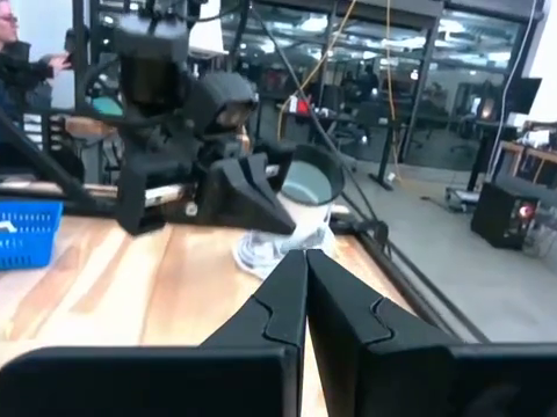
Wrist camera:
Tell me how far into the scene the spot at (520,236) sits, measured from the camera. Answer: ~3.25 metres.
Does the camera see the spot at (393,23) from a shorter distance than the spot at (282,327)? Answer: Nope.
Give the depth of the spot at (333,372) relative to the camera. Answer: ~0.08 metres.
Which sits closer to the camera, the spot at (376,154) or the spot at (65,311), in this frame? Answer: The spot at (65,311).
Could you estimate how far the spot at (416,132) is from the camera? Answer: ~4.96 metres.
